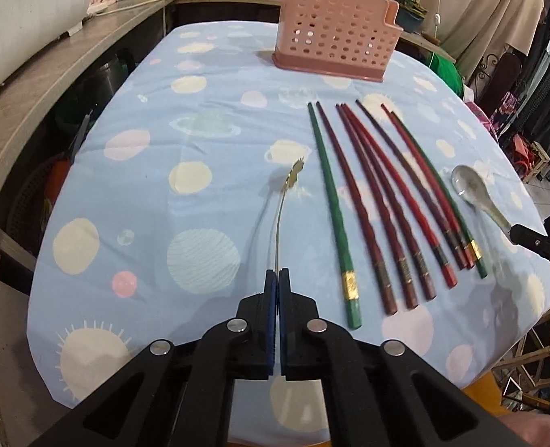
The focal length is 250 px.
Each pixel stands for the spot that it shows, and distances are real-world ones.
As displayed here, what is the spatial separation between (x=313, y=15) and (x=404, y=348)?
0.359 m

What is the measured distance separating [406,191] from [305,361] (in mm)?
198

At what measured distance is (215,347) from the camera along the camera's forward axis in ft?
0.222

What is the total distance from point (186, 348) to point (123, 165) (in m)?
0.178

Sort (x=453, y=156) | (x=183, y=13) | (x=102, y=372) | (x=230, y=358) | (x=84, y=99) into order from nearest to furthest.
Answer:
(x=230, y=358)
(x=102, y=372)
(x=453, y=156)
(x=84, y=99)
(x=183, y=13)

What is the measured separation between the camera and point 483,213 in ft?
0.730

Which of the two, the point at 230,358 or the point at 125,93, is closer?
the point at 230,358

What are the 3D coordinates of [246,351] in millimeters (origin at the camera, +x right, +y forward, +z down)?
(-9, 72, 41)

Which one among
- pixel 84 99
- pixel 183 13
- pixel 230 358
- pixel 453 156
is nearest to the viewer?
pixel 230 358

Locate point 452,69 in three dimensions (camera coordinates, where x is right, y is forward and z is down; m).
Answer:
(0.864, 0.800, -0.736)

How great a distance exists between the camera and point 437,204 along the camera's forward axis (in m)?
0.215

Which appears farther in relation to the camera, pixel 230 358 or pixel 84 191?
pixel 84 191

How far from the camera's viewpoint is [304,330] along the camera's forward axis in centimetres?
7.9

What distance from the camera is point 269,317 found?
87 millimetres

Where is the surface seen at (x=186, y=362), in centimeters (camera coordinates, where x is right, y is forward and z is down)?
(-2.8, 6.6, 4.4)

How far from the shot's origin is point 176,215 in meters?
0.171

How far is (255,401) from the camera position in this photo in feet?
0.386

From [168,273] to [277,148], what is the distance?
141mm

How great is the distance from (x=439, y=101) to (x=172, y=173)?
473 millimetres

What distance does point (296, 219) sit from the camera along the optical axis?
183mm

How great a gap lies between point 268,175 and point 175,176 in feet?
0.251

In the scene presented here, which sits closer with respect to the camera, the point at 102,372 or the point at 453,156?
the point at 102,372

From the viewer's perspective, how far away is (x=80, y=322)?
0.119m
